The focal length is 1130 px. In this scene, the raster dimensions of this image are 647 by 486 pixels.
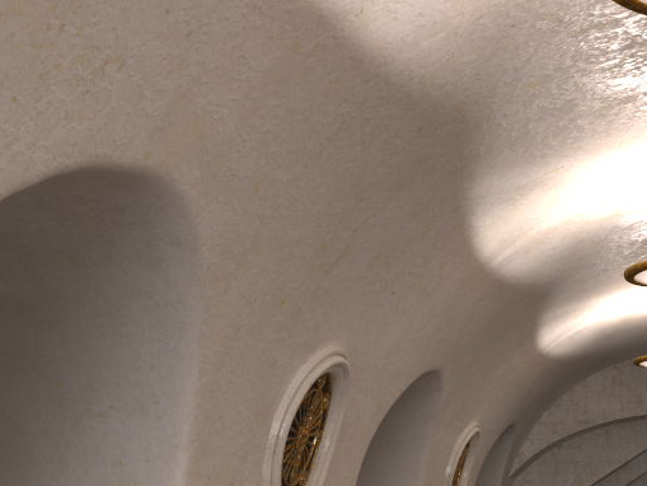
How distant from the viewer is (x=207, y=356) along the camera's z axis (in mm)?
5503

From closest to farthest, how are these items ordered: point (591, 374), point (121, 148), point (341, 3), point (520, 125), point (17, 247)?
point (121, 148) < point (341, 3) < point (17, 247) < point (520, 125) < point (591, 374)

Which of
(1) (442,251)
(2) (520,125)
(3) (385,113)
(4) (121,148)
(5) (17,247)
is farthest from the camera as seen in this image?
(1) (442,251)

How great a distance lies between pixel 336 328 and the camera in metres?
7.06

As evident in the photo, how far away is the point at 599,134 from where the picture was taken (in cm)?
719

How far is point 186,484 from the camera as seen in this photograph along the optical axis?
557cm

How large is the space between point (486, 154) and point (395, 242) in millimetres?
778

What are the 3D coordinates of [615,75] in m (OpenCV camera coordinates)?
(1.64, -0.93, 6.34)

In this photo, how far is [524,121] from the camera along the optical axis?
6.57 metres

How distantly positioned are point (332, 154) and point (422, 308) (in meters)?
3.13

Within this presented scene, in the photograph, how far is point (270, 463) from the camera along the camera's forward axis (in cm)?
660

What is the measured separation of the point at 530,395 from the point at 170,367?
10415 mm

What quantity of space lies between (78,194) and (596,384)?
13.9 metres

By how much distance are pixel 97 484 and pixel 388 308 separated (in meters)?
2.73

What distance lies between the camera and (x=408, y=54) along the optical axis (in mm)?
5186

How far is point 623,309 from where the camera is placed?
13.1m

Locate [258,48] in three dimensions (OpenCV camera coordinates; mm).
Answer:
(-244, -734, 4389)

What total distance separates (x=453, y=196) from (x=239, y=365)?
6.38 feet

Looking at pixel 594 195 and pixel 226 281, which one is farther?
pixel 594 195

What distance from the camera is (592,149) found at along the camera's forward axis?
744 centimetres

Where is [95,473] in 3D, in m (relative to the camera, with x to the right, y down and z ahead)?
(-1.15, 1.16, 5.67)

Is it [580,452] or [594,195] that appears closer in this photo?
[594,195]
